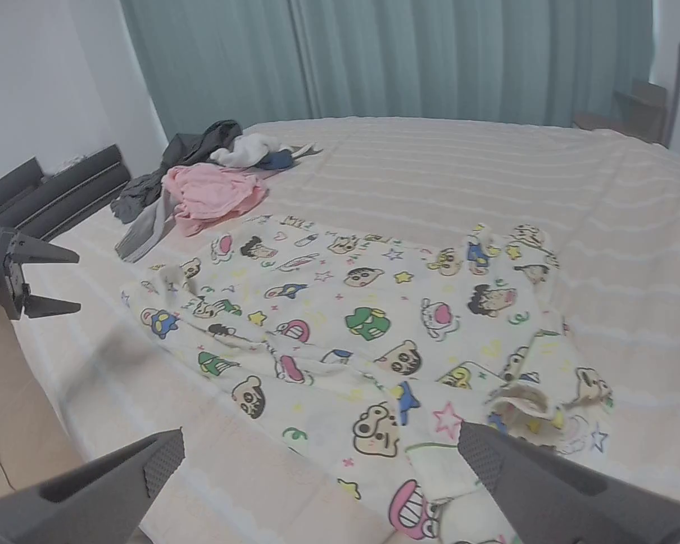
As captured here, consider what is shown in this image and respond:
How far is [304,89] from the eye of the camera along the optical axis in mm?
1536

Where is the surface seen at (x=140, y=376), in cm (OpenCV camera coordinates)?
(-24.3, 12.7, 29.4)

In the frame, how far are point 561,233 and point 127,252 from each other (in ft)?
2.673

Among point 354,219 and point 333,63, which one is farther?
point 333,63

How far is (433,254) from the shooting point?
40.3 cm

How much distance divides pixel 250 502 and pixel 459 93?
1.637m

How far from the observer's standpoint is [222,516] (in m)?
0.179

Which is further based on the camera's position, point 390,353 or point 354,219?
point 354,219

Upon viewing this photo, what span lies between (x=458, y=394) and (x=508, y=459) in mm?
167

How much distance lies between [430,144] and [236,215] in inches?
24.28

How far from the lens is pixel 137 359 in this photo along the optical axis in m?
0.315

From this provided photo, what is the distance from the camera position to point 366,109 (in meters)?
1.483

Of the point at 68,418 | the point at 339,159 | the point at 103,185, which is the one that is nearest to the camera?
the point at 68,418

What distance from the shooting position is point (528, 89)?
1.103m

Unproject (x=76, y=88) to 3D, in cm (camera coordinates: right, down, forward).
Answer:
(-196.1, -144.7, 146.8)

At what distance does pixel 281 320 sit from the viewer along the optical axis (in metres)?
0.338

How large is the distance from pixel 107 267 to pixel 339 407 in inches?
23.22

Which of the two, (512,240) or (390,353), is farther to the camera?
(512,240)

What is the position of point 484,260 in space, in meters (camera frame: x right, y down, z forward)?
(0.191, -0.016, 0.367)

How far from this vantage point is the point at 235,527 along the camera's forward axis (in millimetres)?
172

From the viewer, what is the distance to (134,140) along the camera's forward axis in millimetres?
1980

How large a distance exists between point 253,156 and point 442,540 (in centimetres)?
78.2

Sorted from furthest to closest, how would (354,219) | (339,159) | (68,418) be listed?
(339,159), (354,219), (68,418)
